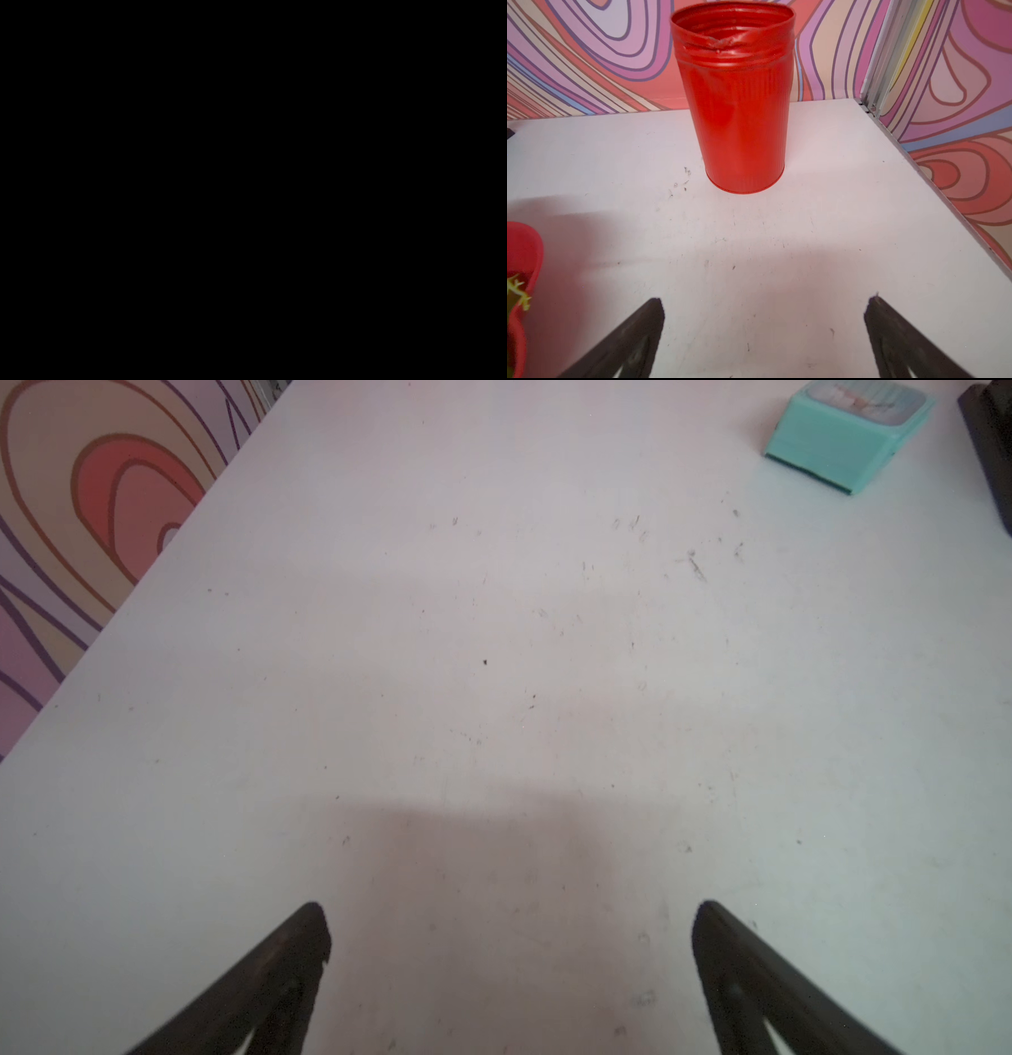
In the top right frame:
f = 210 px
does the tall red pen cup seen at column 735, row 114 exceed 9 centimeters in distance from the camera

yep

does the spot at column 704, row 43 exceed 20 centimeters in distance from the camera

nope

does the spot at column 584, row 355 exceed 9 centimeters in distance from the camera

yep

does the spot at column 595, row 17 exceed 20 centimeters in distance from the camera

yep

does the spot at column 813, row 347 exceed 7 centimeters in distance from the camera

yep

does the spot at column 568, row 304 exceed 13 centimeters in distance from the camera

yep

